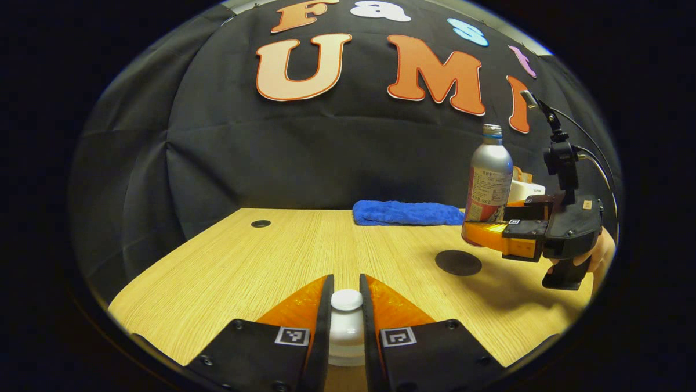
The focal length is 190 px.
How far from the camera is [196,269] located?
209 millimetres

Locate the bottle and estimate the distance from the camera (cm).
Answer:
[488,184], 18.5 cm

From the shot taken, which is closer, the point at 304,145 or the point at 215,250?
the point at 215,250

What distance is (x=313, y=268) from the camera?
0.276 metres

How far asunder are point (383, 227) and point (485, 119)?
52.0 centimetres

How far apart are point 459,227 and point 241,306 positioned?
50.3 centimetres

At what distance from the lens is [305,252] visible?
0.330 m

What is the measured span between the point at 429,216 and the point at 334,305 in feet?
1.381

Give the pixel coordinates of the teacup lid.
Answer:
[346, 327]

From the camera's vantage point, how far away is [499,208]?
18.5 centimetres

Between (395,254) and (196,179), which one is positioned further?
(196,179)

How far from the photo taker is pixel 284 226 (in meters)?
0.453

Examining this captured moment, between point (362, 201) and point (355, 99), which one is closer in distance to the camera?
point (355, 99)

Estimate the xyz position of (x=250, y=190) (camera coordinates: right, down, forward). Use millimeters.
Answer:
(-315, -21, 539)

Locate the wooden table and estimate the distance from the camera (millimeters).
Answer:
(274, 257), 300 millimeters

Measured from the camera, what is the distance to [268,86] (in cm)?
43.6

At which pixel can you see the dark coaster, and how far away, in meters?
[458, 262], 0.263 meters

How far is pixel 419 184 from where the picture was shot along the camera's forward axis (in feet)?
1.755

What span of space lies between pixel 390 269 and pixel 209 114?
2.306 feet

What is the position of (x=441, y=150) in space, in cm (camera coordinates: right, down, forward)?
(28.1, -15.8, 48.9)

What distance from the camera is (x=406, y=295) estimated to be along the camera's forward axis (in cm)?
20.1
